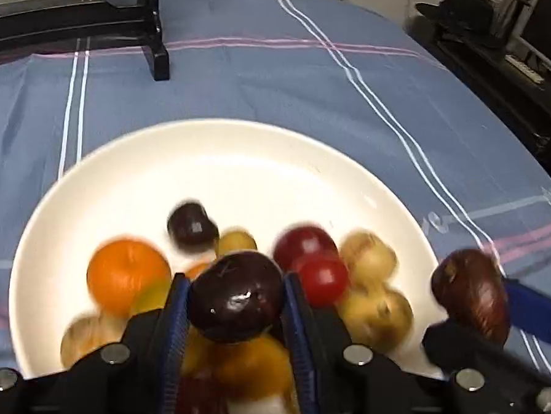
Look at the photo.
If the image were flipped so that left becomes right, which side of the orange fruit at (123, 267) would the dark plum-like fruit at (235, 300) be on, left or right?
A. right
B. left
B. left
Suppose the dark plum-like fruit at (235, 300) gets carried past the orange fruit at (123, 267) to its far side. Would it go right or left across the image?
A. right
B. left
B. left
